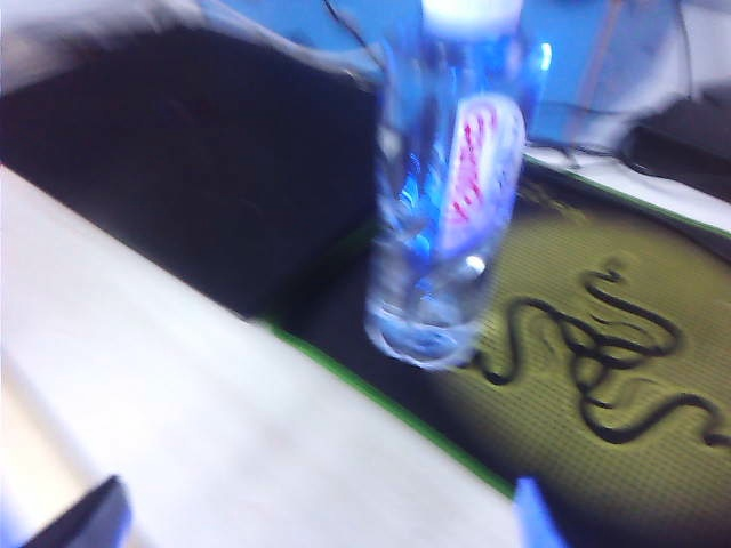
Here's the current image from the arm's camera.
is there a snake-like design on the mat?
yes, there is

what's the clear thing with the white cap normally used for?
it's a bottle, normally used for holding water or another drink.

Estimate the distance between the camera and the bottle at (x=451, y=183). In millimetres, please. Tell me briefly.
Maybe 194 millimetres.

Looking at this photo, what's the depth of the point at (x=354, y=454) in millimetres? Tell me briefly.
Maybe 296 millimetres.

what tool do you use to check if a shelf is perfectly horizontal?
a spirit level

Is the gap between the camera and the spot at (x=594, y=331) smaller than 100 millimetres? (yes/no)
no

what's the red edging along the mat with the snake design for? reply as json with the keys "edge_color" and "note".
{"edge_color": "green", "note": "the mat's edging is green, not red"}

